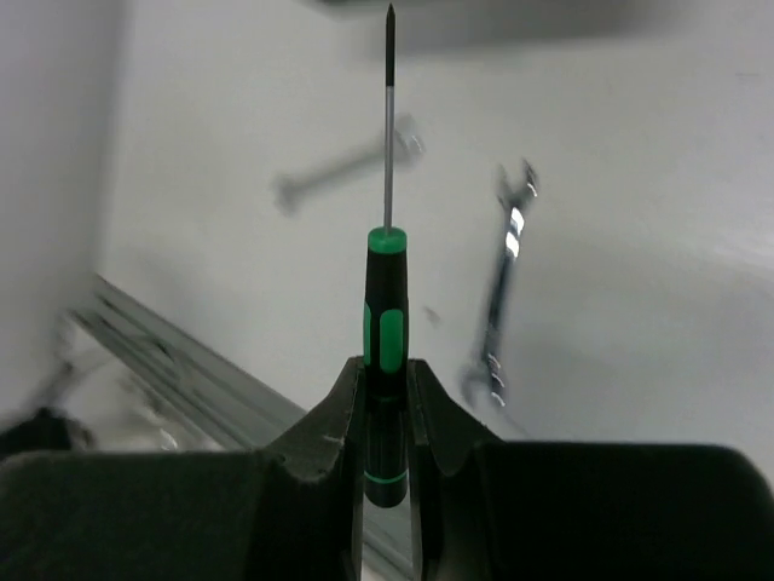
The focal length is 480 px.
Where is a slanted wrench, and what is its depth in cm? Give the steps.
Position in the image: (481, 375)
Endpoints: (483, 390), (514, 188)
Size in pixels = sqrt((514 - 483)**2 + (390 - 188)**2) = 204 px
Physical size ~ 12.5 cm
Depth = focal length * physical size / size in pixels = 480 * 12.5 / 204 = 29.4 cm
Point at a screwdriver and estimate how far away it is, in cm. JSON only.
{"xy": [385, 317], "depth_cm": 12.1}
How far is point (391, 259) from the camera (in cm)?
11.6
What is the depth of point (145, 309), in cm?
58.0
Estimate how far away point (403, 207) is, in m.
0.336
